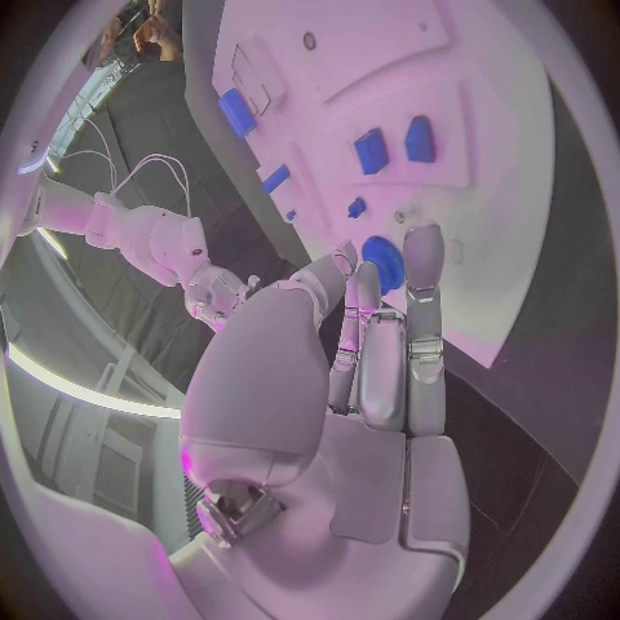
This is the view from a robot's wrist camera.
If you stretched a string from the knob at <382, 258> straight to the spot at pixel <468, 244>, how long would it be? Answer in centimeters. 8.8
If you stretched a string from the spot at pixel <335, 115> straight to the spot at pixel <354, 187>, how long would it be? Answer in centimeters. 6.2
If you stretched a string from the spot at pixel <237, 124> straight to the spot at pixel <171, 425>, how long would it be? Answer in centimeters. 239.9
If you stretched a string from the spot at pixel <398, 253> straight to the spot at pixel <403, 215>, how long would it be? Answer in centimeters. 4.8
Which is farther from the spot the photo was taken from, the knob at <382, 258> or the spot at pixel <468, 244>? knob at <382, 258>
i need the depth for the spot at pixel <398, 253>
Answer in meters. 0.166
